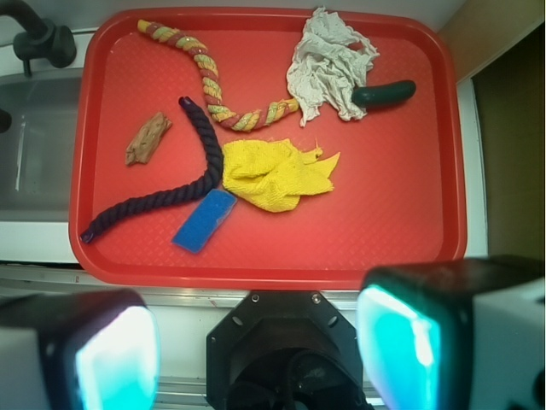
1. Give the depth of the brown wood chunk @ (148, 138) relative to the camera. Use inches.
11.6 in.
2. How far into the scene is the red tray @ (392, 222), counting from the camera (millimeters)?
302 mm.
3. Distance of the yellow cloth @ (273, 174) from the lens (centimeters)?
28.9 cm.
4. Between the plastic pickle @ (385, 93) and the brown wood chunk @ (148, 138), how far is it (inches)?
10.2 in.
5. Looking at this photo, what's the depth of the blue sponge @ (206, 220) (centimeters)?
28.7 cm.
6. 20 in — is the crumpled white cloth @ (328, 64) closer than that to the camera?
Yes.
